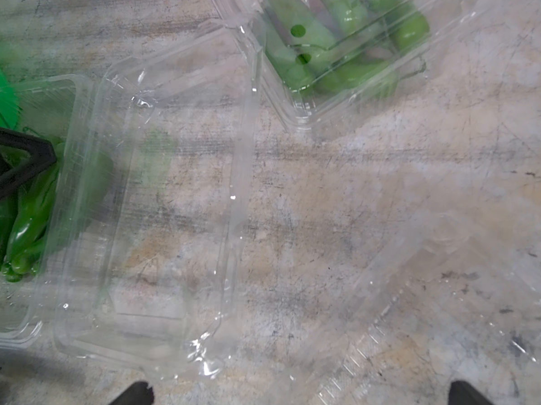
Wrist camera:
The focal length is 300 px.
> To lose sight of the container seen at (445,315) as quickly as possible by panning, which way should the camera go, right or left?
Left.
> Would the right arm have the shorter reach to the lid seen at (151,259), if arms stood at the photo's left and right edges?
No.
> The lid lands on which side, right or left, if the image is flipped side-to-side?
Right.
